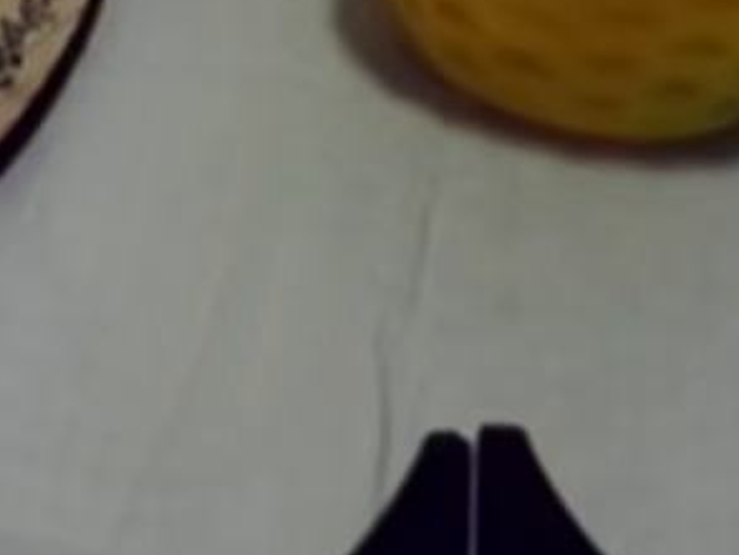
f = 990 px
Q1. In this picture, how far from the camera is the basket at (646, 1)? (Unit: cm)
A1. 23.3 cm

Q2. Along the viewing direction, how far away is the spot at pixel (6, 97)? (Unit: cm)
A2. 30.6 cm

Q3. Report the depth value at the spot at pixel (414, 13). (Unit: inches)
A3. 11.6 in

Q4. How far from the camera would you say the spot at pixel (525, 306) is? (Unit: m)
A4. 0.281 m

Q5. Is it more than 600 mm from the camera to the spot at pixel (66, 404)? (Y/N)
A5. N

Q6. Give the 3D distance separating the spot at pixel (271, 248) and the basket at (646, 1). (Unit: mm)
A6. 129 mm

